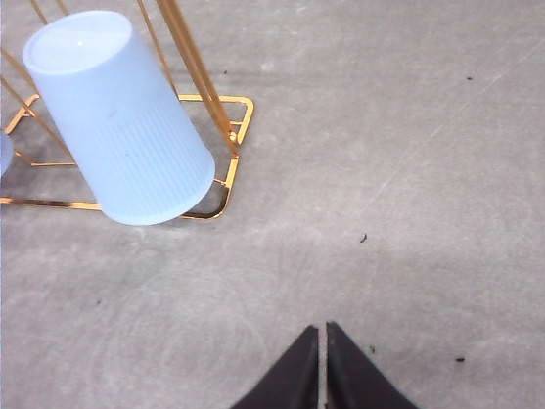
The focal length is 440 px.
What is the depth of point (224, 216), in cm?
34.3
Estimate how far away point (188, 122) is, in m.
0.283
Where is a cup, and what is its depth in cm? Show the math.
Pixel: (142, 157)
Edge pixels: (67, 146), (170, 87)
Size in the image = sqrt((170 - 67)^2 + (146 - 87)^2) = 119 px
Real size: about 6.7 cm
Distance = focal length * real size / size in the image = 440 * 6.7 / 119 = 24.8 cm
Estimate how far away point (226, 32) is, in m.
0.458
